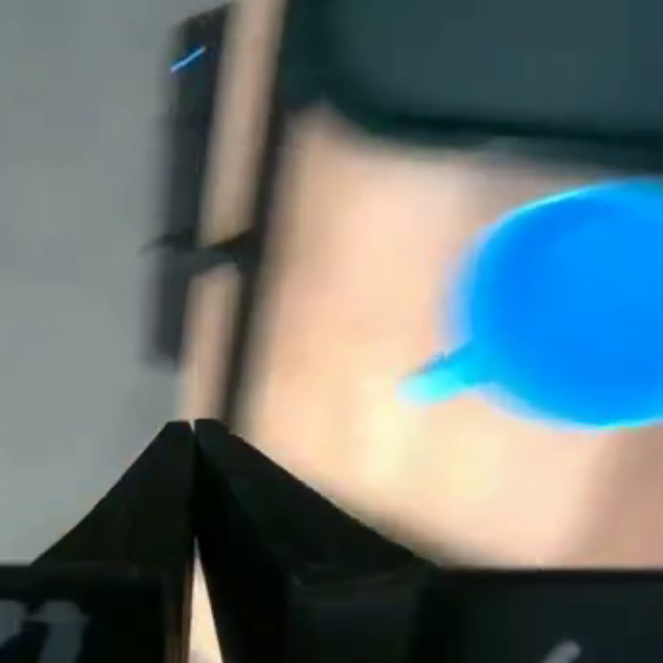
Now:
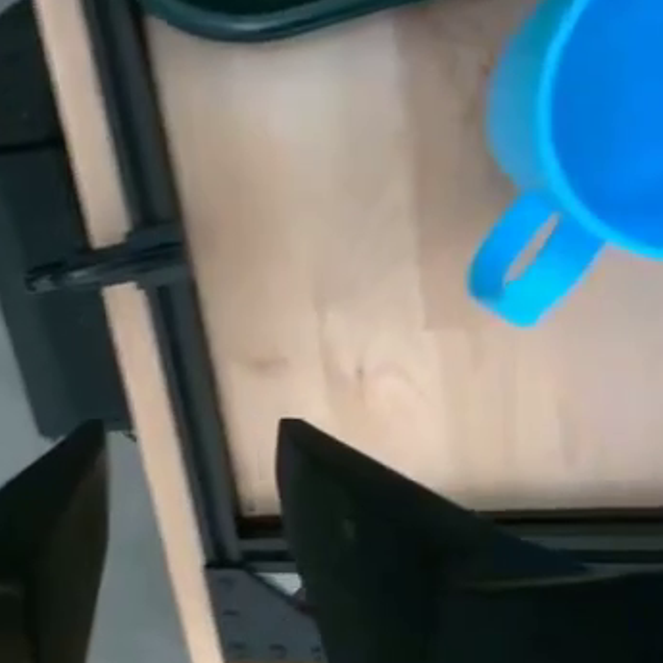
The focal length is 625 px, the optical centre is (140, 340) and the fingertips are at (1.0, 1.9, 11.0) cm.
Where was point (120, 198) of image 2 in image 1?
[237, 214]
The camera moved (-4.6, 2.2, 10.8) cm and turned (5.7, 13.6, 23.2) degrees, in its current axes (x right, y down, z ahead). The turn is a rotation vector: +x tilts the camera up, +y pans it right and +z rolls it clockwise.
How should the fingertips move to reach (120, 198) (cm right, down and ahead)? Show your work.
In image 1: (237, 214)
Lens distortion: small
Without the rotation = (237, 214) rotated by (-5.7, -13.6, -23.2) degrees = (47, 278)
Parallax in y = 278 - 198 = 80 px
Pixels from centre = 278 - 340 = -62 px
Depth = (focal length * move down - pixels from centre * move ahead) / parallax = (625 * 2.2 - (-62) * 10.8) / 80 = (1375 - (-669.6)) / 80 = 2044.6 / 80 = 25.6 cm
Right of the camera = (x - centre x) * depth / focal length = (120 - 140) * 25.6 / 625 = -0.8 cm
Down from the camera = (y - centre y) * depth / focal length = (198 - 340) * 25.6 / 625 = -5.8 cm
From the fingertips = (right, down, depth) - fingertips = (-0.8, -5.8, 25.6) - (1.0, 1.9, 11.0) = (-1.8, -7.7, 14.6) cm
If I closed now, would that point be between the fingertips? no
